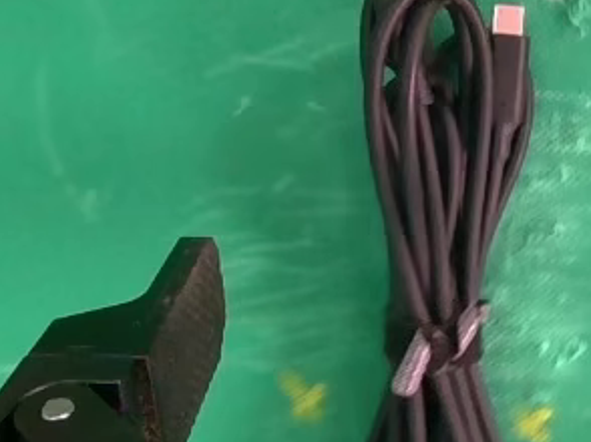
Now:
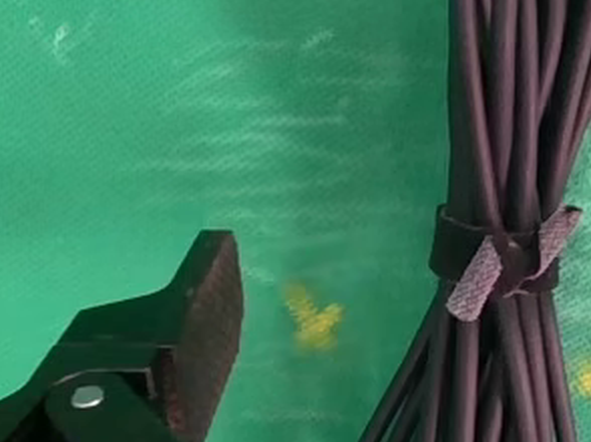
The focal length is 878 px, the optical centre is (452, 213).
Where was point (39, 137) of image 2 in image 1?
[77, 274]
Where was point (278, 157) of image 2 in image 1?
[263, 275]
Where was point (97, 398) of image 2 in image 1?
on the gripper
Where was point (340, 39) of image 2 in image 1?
[301, 180]
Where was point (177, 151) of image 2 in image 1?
hidden
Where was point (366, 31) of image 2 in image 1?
[321, 172]
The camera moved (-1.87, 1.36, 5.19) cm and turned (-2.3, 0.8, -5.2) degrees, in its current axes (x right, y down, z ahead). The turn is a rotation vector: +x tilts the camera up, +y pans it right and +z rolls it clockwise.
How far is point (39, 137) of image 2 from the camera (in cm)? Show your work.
In image 1: (77, 274)
Lens distortion: small
Corrected for the turn = (77, 274) rotated by (2.3, -0.8, 5.2) degrees = (60, 204)
Parallax in y = 204 - 137 = 67 px
Pixels from centre = 204 - 213 = -9 px
Depth = (focal length × move down - pixels from centre × move ahead) / parallax = (878 × 1.36 - (-9) × 5.19) / 67 = (1194.08 - (-46.71)) / 67 = 1240.79 / 67 = 18.5 cm
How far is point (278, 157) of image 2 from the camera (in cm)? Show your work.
In image 1: (263, 275)
Lens distortion: small
Corrected for the turn = (263, 275) rotated by (2.3, -0.8, 5.2) degrees = (247, 222)
Parallax in y = 222 - 157 = 65 px
Pixels from centre = 222 - 213 = 9 px
Depth = (focal length × move down - pixels from centre × move ahead) / parallax = (878 × 1.36 - 9 × 5.19) / 65 = (1194.08 - 46.71) / 65 = 1147.37 / 65 = 17.7 cm
